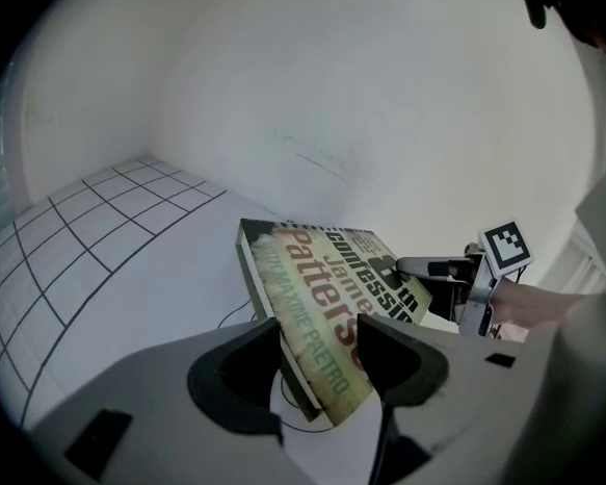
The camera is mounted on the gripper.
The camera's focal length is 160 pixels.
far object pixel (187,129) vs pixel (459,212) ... pixel (459,212)
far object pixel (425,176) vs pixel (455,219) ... pixel (455,219)
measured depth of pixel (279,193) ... 30.8 cm
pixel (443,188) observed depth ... 27.4 cm
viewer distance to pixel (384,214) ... 32.1 cm
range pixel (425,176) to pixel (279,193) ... 31.7 cm
